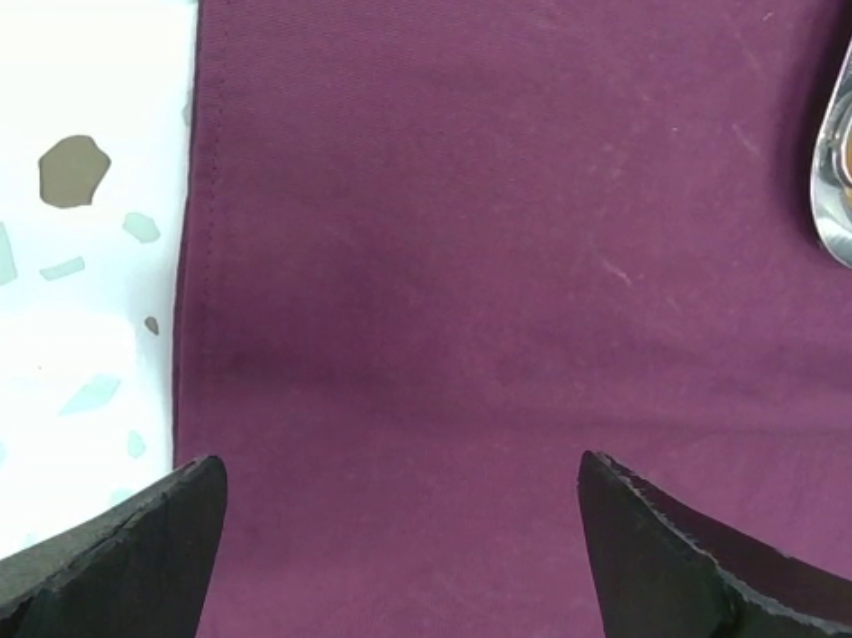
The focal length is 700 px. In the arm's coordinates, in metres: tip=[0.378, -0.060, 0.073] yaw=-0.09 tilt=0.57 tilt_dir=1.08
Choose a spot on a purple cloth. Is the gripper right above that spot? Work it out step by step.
Purple cloth: at (499, 240)
Where the gripper would land: (362, 372)
Error right in the picture ≈ 0.039 m
Error up in the picture ≈ 0.036 m
Picture right, in the arm's axes = (cos(yaw), sin(yaw)) = (cos(-0.09), sin(-0.09)) = (0.996, -0.090)
Picture up, in the arm's axes = (-sin(yaw), cos(yaw)) = (0.090, 0.996)
Move = error right × picture right + error up × picture up = 0.039 × (0.996, -0.090) + 0.036 × (0.090, 0.996) = (0.042, 0.032) m
Goal = tip + move = (0.378, -0.060) + (0.042, 0.032) = (0.420, -0.028) m
Length of the move = √(0.042² + 0.032²) = 0.053 m
Lined up (within 0.02 m)? 0.053 ≥ 0.02, so no
